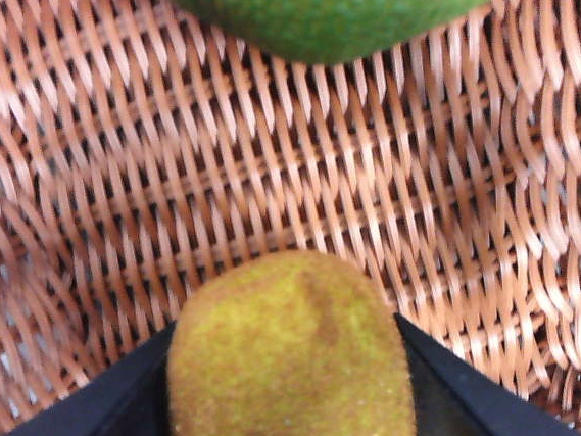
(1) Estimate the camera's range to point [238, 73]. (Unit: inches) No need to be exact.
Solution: 5in
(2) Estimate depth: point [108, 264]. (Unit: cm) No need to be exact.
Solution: 13cm
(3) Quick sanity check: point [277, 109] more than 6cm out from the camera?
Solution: Yes
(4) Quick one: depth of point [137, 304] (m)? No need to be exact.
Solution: 0.14m
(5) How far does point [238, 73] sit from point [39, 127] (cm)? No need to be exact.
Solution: 6cm
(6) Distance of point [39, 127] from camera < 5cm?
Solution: No
